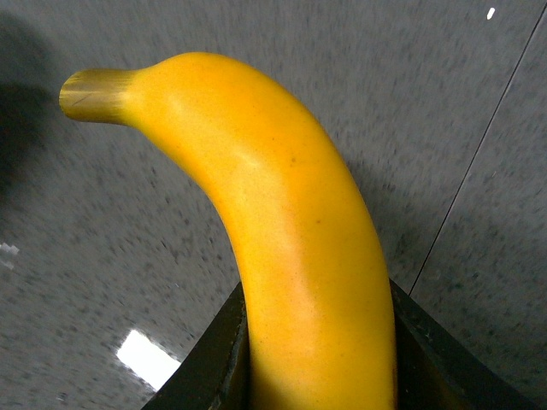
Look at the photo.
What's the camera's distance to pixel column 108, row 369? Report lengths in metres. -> 0.159 m
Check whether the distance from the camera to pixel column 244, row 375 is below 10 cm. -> yes
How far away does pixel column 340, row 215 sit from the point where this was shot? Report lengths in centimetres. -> 7.0 cm
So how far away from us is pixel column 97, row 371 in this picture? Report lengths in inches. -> 6.3 in
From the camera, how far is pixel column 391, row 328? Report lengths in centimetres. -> 7.2 cm
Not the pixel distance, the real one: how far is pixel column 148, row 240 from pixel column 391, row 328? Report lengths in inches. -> 5.7 in
